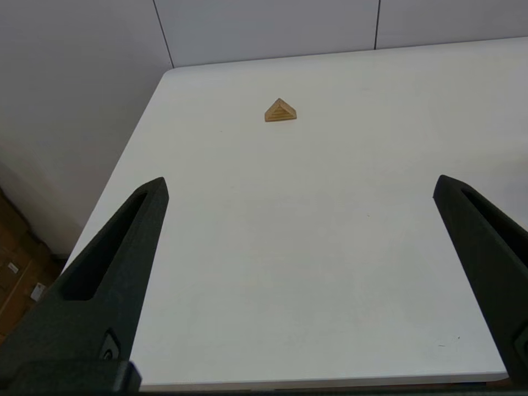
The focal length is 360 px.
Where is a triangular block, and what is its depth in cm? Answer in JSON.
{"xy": [280, 110], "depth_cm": 52.3}
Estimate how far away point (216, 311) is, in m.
0.317
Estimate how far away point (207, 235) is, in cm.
38.2
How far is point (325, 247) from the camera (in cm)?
35.7
